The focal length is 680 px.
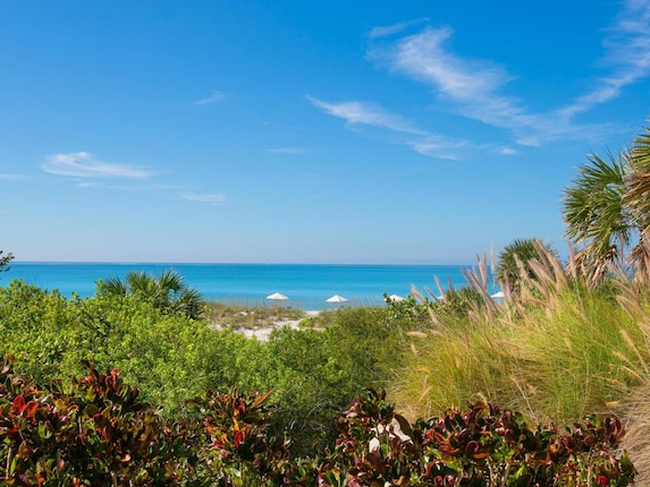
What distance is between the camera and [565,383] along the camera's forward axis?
5545mm

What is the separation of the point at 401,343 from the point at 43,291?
17.4ft

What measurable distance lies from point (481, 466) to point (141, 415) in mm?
1191

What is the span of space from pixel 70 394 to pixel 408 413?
388 centimetres

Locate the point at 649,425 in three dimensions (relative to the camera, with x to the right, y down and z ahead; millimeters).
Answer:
(2356, 1322, 4866)

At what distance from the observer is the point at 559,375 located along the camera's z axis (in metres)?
5.53

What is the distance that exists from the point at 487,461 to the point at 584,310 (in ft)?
16.0

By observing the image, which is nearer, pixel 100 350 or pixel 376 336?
pixel 100 350

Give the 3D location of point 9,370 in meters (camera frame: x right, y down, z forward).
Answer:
(-1.44, 0.58, 3.14)

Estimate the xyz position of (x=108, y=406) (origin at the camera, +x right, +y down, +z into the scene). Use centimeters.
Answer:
(-72, 54, 227)

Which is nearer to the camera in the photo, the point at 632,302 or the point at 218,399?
the point at 218,399

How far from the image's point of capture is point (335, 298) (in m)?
34.3

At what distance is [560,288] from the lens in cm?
675

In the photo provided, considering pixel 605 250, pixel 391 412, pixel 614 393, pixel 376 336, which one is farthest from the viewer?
pixel 605 250

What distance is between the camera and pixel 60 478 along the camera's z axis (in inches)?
77.4

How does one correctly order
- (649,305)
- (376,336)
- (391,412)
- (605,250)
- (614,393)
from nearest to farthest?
(391,412), (614,393), (649,305), (376,336), (605,250)

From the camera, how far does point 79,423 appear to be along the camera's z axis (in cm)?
219

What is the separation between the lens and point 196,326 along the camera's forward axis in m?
7.40

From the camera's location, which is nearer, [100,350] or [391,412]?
[391,412]

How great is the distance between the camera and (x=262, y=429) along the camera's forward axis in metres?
2.35

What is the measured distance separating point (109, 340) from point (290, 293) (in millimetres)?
68748

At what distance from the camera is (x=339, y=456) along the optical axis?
2.23 m

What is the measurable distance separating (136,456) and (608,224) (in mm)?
12155
